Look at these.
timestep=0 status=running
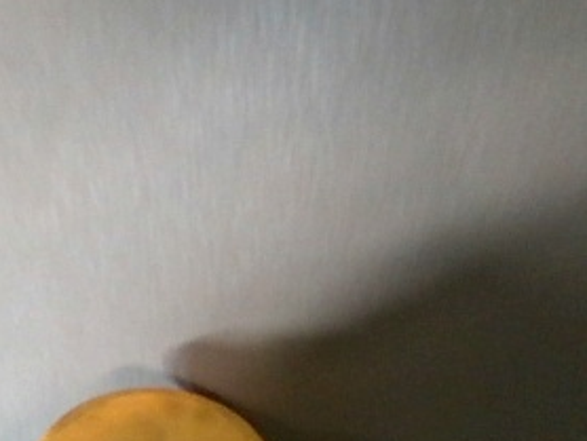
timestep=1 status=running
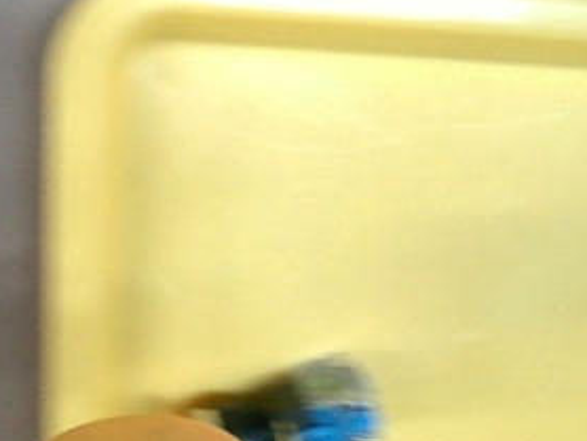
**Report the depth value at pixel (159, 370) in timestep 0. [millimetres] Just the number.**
139

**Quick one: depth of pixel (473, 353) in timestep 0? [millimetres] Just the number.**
107

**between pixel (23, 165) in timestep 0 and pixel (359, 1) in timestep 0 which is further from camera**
pixel (23, 165) in timestep 0

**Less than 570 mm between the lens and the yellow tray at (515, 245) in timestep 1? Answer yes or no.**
yes

